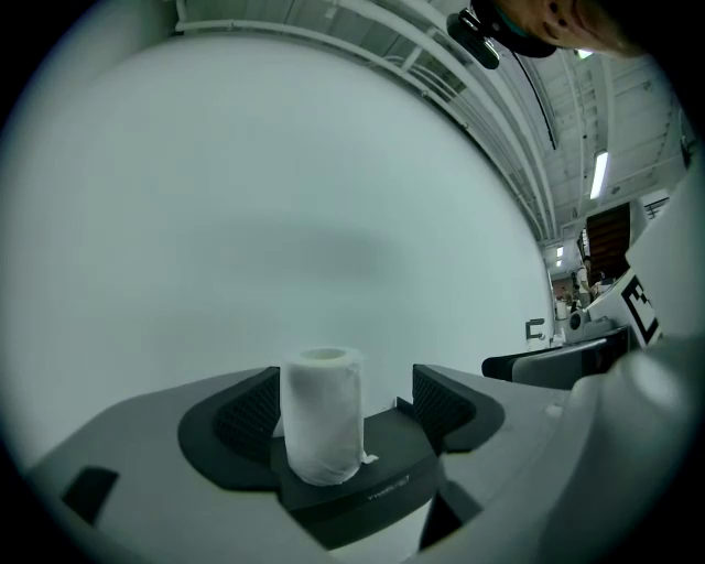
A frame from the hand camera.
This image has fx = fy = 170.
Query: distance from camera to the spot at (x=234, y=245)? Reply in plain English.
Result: As far as I can tell, the spot at (x=234, y=245) is 16.2 cm from the camera.
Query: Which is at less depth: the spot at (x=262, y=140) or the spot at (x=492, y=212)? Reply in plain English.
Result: Of the two, the spot at (x=262, y=140) and the spot at (x=492, y=212), the one nearest the camera is the spot at (x=262, y=140).
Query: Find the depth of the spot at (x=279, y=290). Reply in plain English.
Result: From the viewpoint of this photo, the spot at (x=279, y=290) is 17.6 cm away.
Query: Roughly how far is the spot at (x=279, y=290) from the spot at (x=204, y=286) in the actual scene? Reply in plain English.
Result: Going straight from the spot at (x=279, y=290) to the spot at (x=204, y=286) covers 8.2 cm.
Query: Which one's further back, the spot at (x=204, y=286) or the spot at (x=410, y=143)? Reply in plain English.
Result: Comparing how far the spot at (x=204, y=286) and the spot at (x=410, y=143) are from the camera, the farther is the spot at (x=410, y=143).
